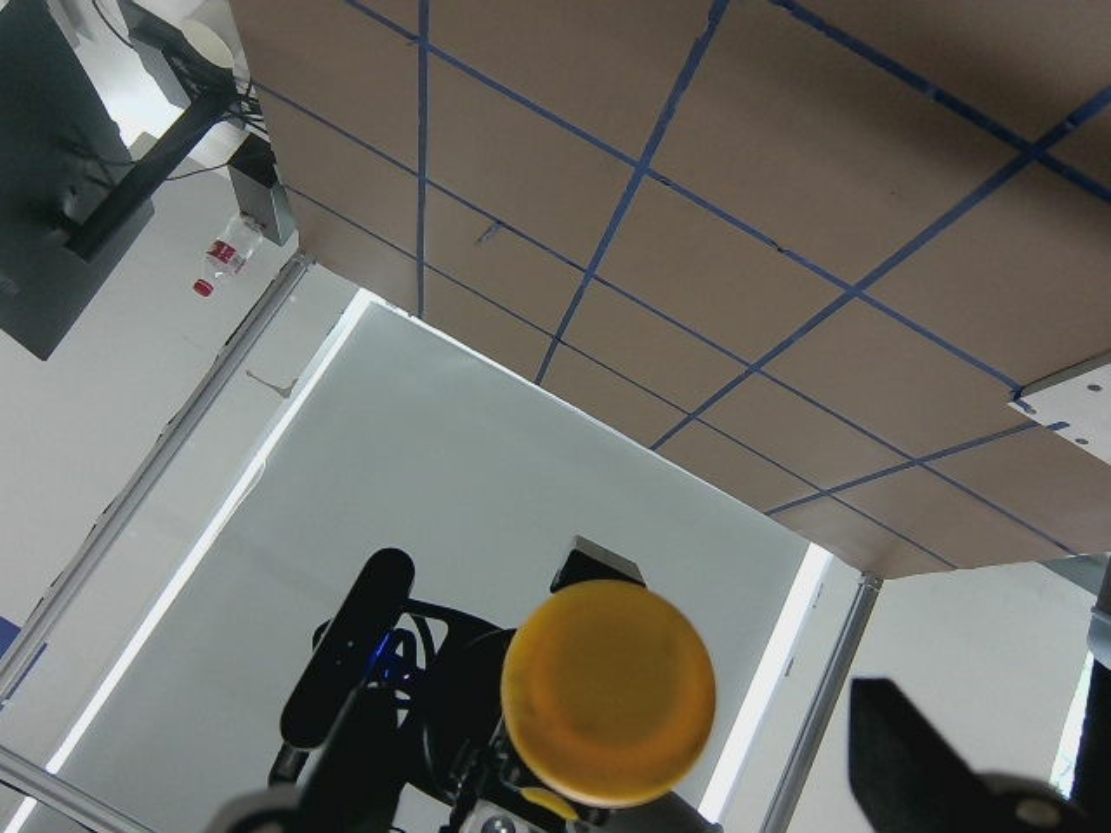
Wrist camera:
Question: At what distance from the camera does the yellow button at column 608, row 675 appear? [centimeters]
Answer: 18.5 cm

Question: What's the minimum gripper opening that fits around the yellow button at column 608, row 675? [centimeters]
Answer: 4.9 cm

